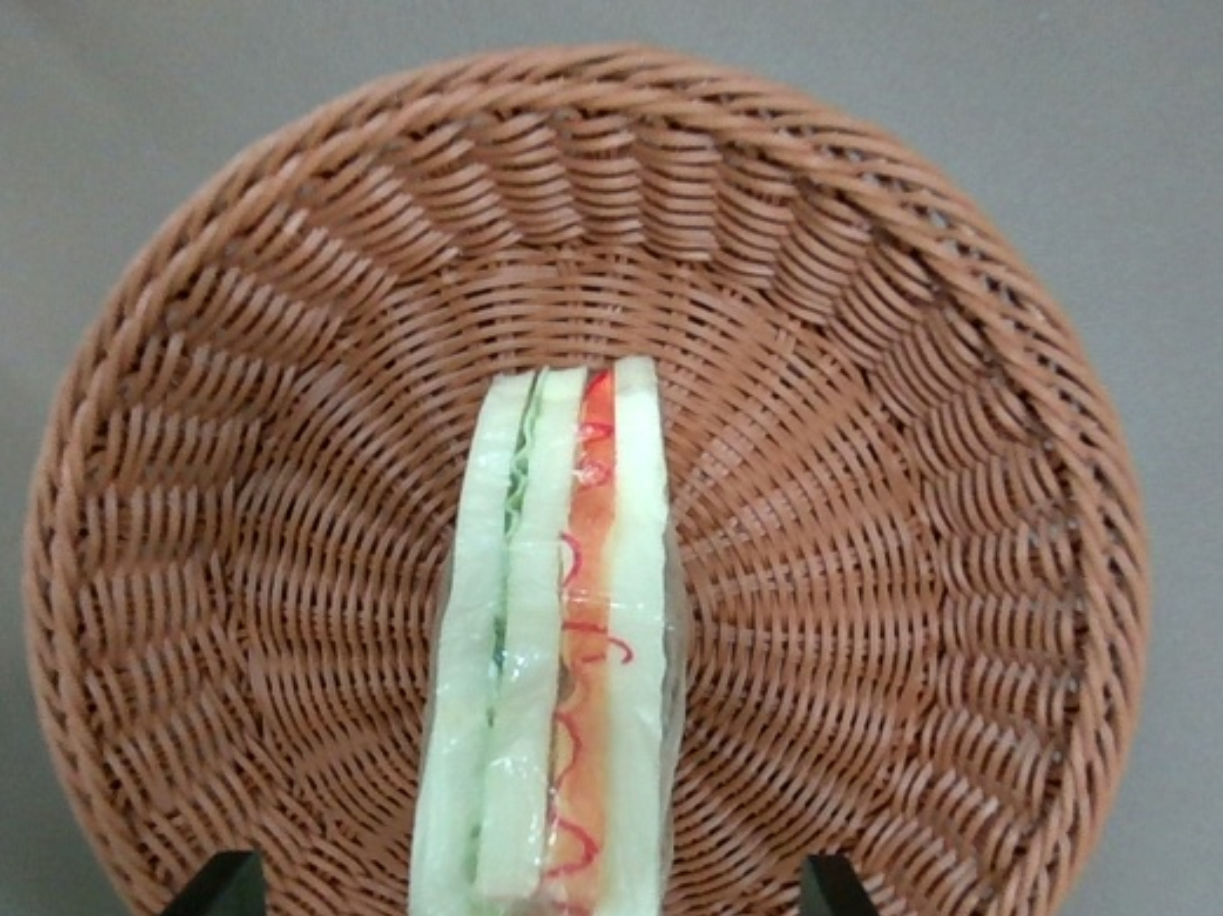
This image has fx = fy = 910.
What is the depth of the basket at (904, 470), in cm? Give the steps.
Physical span: about 29.1 cm
Edge pixels: (103, 867), (1056, 310)
Span in the image = sqrt((1056 - 103)^2 + (867 - 310)^2) = 1104 px
Distance = focal length * physical span / span in the image = 910 * 29.1 / 1104 = 24.0 cm
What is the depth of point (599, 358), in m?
0.261
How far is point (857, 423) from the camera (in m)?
0.260
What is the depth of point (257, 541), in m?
0.284
